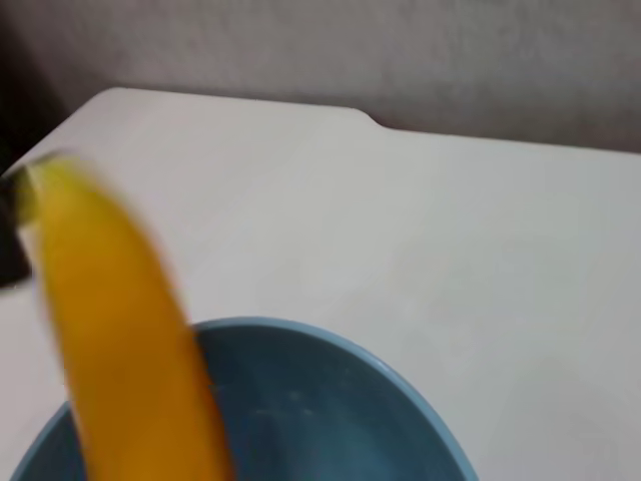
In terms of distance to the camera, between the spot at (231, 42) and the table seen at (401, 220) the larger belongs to the spot at (231, 42).
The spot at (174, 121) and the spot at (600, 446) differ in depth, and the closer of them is the spot at (600, 446).
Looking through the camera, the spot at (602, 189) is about 38.5 cm away.
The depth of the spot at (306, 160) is 49.5 cm.
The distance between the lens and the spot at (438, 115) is 48.8 cm.
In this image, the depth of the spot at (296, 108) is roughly 55.3 cm.
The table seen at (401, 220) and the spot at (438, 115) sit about 11.9 cm from each other.
